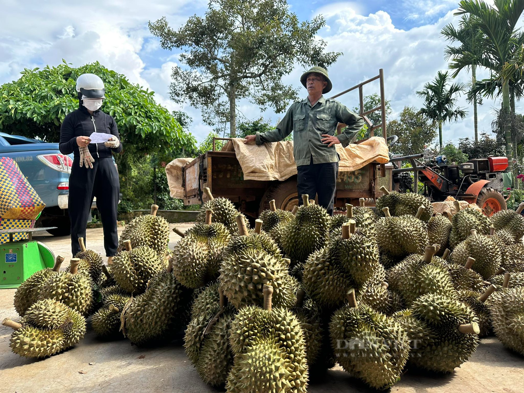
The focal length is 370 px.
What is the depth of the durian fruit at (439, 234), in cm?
315.4
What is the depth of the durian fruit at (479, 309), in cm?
244.7
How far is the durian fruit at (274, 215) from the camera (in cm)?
282.8
